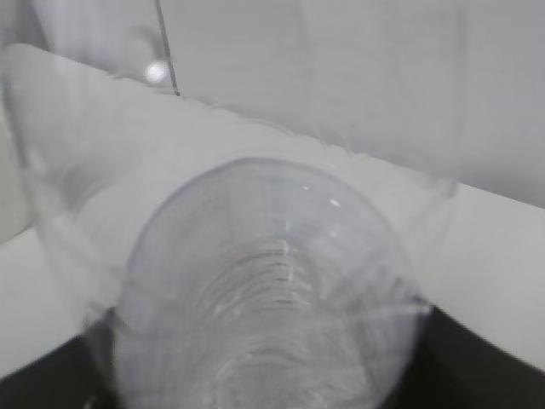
So which is further, the point at (469, 188) or the point at (517, 78)?
[a] the point at (517, 78)
[b] the point at (469, 188)
-> [b]
Of the two, the point at (409, 185) and the point at (455, 23), which is closest to the camera?
[a] the point at (455, 23)
[b] the point at (409, 185)
-> [a]
What's the range from the camera to the point at (472, 53)?
[a] 13 centimetres
[b] 27 centimetres
-> [b]
Camera-to-point at (493, 219) range?
[a] 13 centimetres
[b] 28 centimetres
[c] 57 centimetres
-> [b]
What's the as-the-crow-flies distance from the point at (493, 219) to the point at (472, 53)?
[a] 11 centimetres
[b] 18 centimetres
[c] 7 centimetres
[d] 29 centimetres
-> [a]
Measure how far the point at (421, 117) and the point at (469, 188) are from each other.
[a] 6 centimetres
[b] 4 centimetres
-> [a]
Checking: how far is the point at (517, 78) from the point at (455, 23)?
[a] 2 centimetres
[b] 5 centimetres
-> [b]
Please report the distance between the lens and the point at (421, 117).
[a] 32 centimetres
[b] 22 centimetres
-> [a]
